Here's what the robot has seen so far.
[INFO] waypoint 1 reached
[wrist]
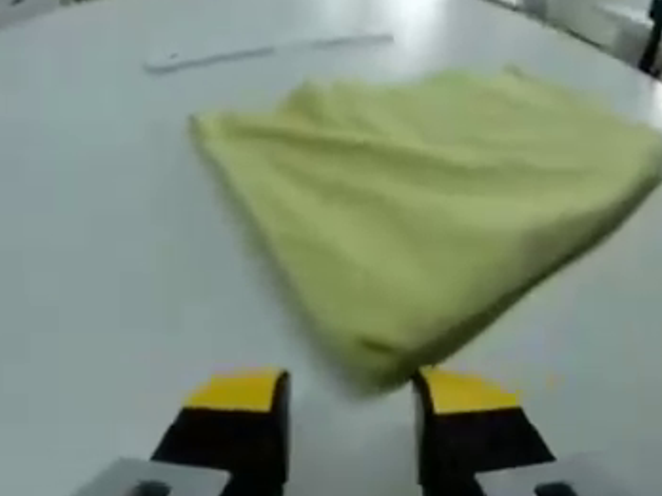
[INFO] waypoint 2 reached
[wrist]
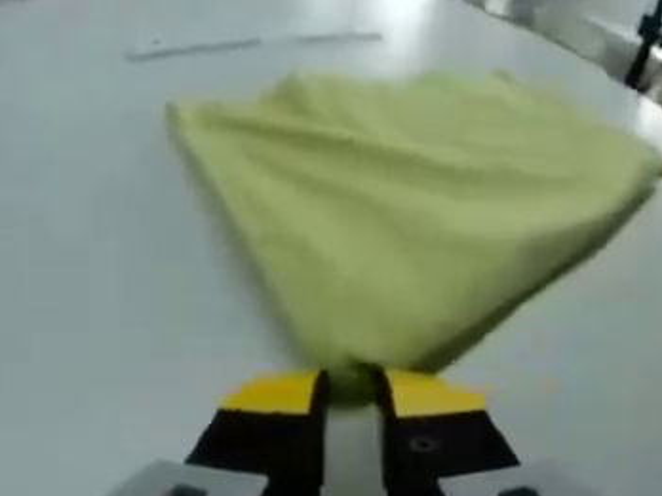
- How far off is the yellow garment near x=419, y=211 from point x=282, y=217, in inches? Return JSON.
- {"value_in": 2.4}
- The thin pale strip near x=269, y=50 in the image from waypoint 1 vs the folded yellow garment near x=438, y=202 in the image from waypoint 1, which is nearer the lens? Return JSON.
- {"value": "folded yellow garment"}
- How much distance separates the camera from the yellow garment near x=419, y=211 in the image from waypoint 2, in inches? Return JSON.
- {"value_in": 7.2}
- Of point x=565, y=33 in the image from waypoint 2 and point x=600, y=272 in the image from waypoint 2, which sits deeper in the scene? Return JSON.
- {"value": "point x=565, y=33 in the image from waypoint 2"}
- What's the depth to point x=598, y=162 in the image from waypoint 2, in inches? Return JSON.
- {"value_in": 10.1}
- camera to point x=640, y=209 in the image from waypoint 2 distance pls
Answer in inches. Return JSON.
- {"value_in": 9.1}
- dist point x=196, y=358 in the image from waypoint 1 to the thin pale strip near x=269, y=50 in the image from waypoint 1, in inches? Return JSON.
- {"value_in": 13.3}
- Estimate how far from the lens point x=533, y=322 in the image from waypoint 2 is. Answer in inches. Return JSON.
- {"value_in": 6.1}
